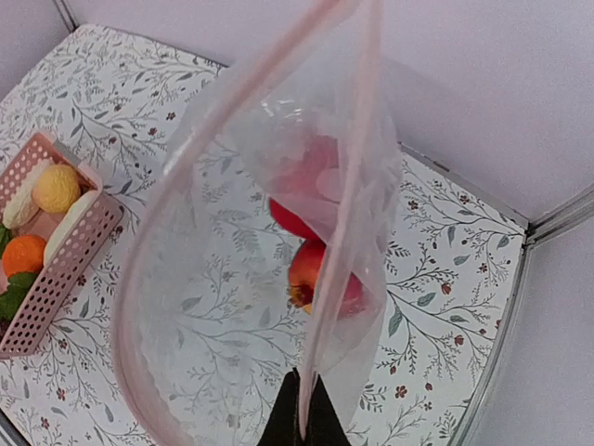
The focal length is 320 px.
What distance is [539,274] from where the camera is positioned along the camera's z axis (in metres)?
0.403

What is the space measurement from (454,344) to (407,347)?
0.069 meters

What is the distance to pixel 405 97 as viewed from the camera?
15.91 inches

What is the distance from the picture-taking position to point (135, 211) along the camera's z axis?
0.410 metres

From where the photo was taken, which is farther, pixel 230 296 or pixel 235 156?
pixel 235 156

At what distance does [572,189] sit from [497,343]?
253 millimetres

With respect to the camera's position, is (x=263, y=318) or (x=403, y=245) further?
(x=403, y=245)

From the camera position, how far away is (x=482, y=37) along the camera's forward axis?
26.9cm

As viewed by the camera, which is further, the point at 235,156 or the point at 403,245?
the point at 235,156

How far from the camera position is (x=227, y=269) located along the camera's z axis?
0.382m

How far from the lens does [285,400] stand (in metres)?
0.074

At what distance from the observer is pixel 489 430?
317 millimetres

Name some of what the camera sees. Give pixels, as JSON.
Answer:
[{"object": "pinkish zipper strip", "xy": [357, 150]}]

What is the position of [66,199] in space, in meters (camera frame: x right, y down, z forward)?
(-0.323, -0.030, 0.358)

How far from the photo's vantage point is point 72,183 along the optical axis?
14.38 inches

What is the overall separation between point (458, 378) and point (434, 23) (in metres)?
0.440

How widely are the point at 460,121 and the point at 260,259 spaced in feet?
1.078

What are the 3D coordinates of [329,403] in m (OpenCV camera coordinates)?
(0.008, 0.047, 0.072)
